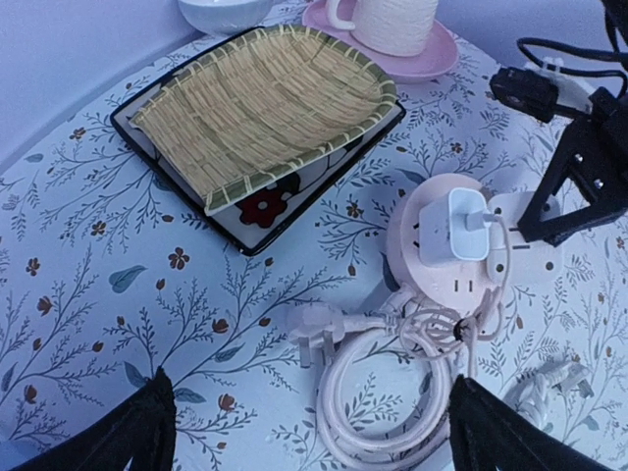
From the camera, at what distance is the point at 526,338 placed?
0.231m

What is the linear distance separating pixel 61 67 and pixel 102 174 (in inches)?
6.25

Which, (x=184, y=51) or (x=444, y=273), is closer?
(x=444, y=273)

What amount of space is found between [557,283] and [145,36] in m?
0.534

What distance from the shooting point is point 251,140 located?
259 millimetres

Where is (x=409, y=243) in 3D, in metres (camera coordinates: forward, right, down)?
(0.213, 0.065, 0.008)

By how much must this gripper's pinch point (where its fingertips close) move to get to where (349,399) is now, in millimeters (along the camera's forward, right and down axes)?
(111, 26, 62)

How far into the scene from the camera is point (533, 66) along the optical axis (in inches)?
7.37

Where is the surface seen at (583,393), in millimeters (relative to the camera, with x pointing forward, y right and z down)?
(210, 249, 149)

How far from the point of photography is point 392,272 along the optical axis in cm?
22.4

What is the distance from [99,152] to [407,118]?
310mm

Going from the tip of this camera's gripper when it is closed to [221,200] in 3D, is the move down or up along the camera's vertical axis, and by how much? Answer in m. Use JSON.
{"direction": "up", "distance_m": 0.072}

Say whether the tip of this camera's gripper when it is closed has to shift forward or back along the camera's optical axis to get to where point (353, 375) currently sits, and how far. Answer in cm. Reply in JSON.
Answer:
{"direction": "forward", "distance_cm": 11.9}

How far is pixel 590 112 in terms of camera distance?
16.3cm

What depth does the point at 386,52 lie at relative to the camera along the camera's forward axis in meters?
0.351

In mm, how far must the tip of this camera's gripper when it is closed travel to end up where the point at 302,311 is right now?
120

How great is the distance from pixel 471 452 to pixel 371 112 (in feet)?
0.825

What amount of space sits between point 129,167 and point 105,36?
0.184 m

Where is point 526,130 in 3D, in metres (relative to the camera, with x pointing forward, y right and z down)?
(0.340, 0.264, -0.123)

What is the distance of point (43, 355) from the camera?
0.191 m

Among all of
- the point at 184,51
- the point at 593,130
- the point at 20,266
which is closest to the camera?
the point at 593,130

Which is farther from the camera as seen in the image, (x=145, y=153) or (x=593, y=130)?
(x=145, y=153)

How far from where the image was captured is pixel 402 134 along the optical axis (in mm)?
310

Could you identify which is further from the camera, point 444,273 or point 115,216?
point 115,216

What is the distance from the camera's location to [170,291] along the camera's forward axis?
22.6 cm

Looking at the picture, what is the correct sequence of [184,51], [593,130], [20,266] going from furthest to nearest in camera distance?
[184,51] > [20,266] > [593,130]

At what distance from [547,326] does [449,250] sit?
160mm
